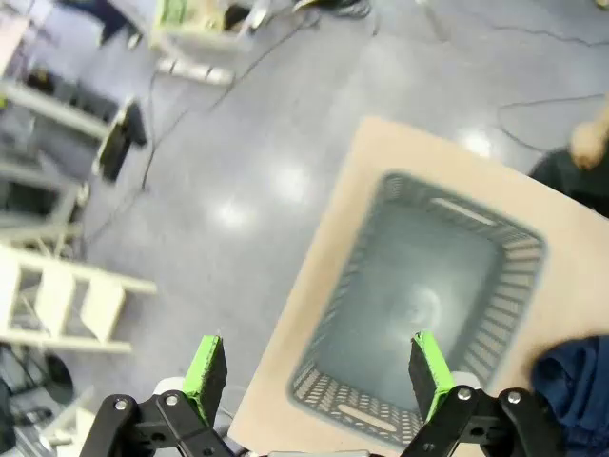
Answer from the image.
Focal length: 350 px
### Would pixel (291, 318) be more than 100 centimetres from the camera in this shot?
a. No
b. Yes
a. No

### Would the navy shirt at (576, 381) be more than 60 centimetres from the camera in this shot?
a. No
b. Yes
a. No

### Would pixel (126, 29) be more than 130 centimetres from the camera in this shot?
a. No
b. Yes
b. Yes

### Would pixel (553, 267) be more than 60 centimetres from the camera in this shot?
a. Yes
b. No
b. No

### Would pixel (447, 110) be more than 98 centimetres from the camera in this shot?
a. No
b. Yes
b. Yes

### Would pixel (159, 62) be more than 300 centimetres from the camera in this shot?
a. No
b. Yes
a. No

